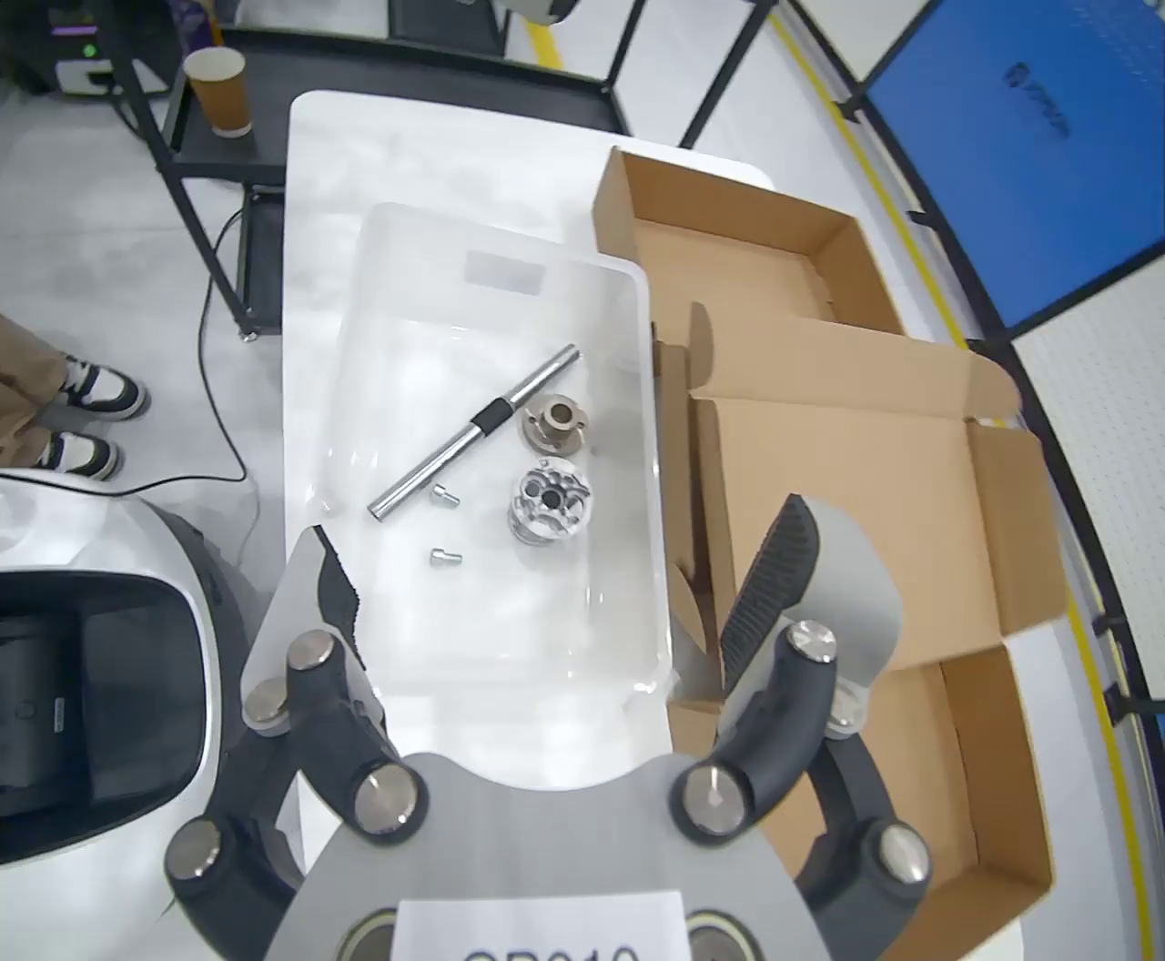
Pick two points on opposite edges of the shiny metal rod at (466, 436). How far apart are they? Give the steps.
True size: about 21.5 cm
Opposite edges: (372, 513), (577, 347)
Apparent size = sqrt((577 - 372)^2 + (513 - 347)^2) = 264 px
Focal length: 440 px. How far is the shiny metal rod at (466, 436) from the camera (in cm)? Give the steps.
Distance = focal length * true size / apparent size = 440 * 21.5 / 264 = 35.8 cm
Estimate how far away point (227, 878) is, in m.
0.06
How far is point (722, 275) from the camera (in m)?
0.50
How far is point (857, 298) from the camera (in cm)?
51.6
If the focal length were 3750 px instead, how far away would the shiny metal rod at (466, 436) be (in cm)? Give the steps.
Distance = focal length * true size / apparent size = 3750 * 21.5 / 264 = 305.4 cm
